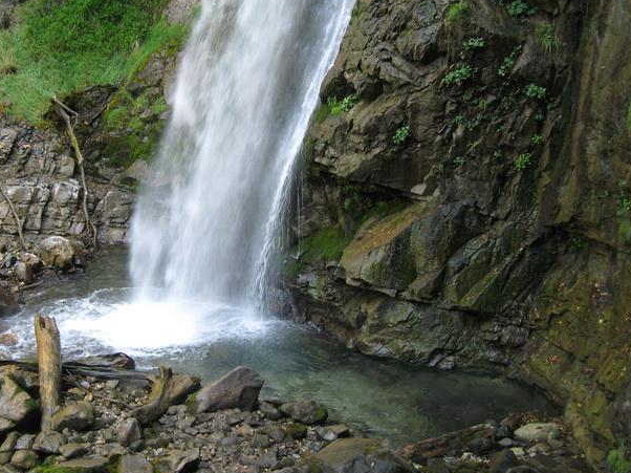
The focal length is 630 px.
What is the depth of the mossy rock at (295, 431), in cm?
626.2
